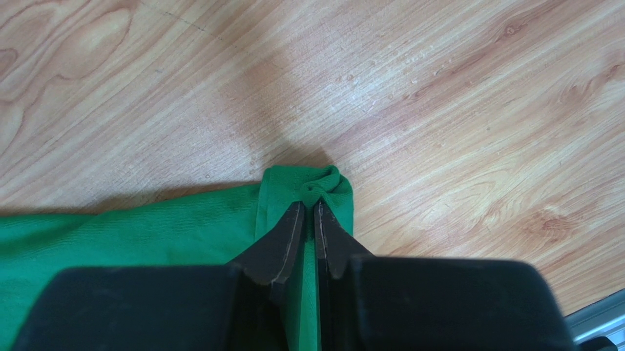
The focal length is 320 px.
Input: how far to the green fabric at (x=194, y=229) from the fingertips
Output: 77mm.
